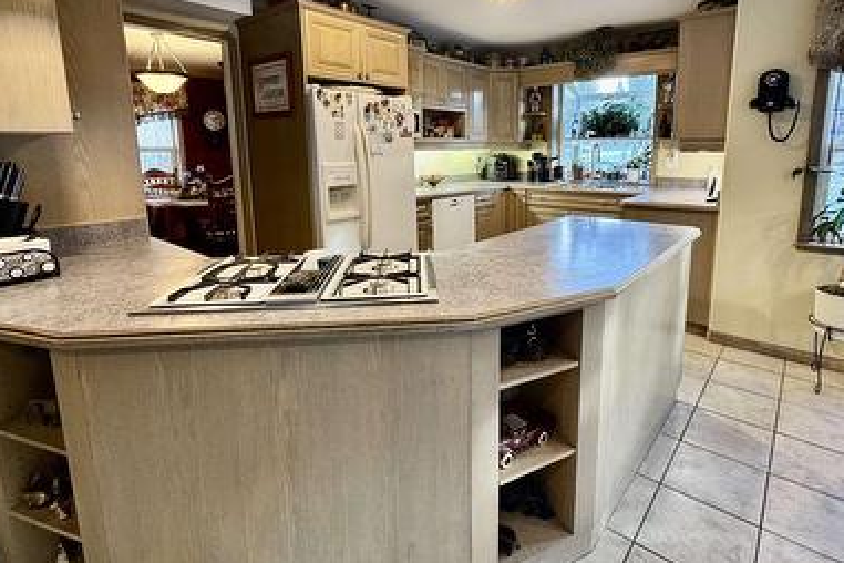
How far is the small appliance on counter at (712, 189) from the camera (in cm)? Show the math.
Edge pixels: (714, 172), (712, 203)
Actual span: about 23.9 cm
Apparent span = sqrt((714 - 712)^2 + (203 - 172)^2) = 31 px
Focal length: about 440 px
Distance from the camera = focal length * actual span / apparent span = 440 * 23.9 / 31 = 339.2 cm
